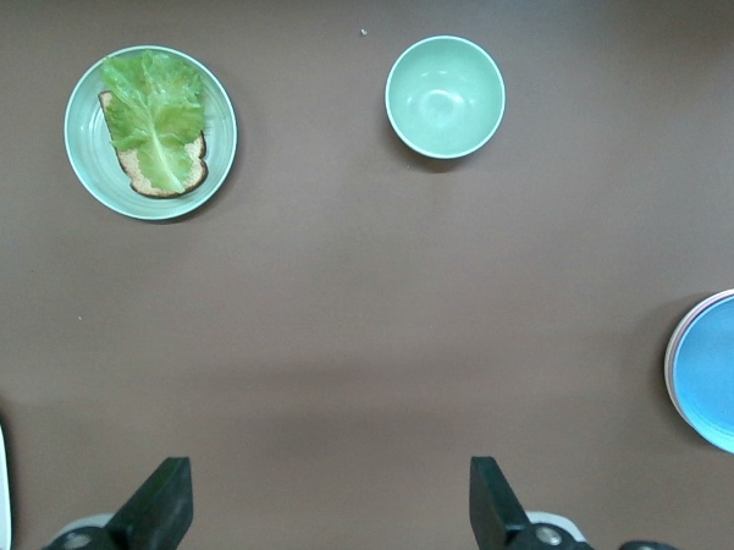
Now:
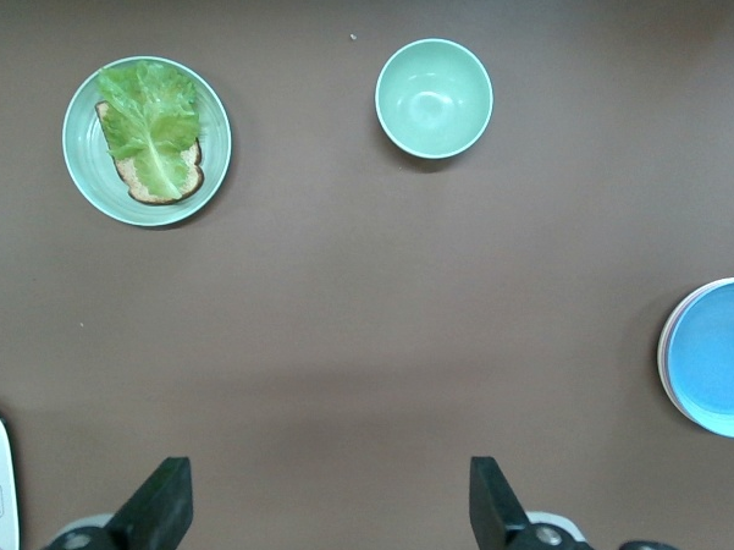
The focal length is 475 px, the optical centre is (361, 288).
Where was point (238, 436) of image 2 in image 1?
[236, 436]
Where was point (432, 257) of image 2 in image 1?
[439, 259]
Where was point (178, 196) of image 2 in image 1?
[182, 189]
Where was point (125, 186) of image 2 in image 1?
[127, 178]
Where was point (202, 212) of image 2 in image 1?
[205, 206]
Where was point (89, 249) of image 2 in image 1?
[89, 242]
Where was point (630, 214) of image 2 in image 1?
[641, 220]
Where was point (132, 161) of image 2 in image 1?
[135, 153]
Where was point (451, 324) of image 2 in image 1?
[455, 327]
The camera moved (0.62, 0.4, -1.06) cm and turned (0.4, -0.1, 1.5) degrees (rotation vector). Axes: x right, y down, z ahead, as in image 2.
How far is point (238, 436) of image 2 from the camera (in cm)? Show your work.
Match in image 1: (236, 436)
Lens distortion: small
With the camera's turn undone = (236, 436) rotated by (-0.4, 0.1, -1.5) degrees = (241, 443)
Disparity in y = 443 − 436 = 7 px, too small to triangulate
Depth by eye ≈ 61.0 cm
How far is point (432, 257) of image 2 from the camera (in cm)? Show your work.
Match in image 1: (439, 259)
Lens distortion: small
With the camera's turn undone = (439, 259) rotated by (-0.4, 0.1, -1.5) degrees = (439, 260)
Disparity in x = 439 − 432 = 7 px, too small to triangulate
Depth by eye ≈ 60.0 cm
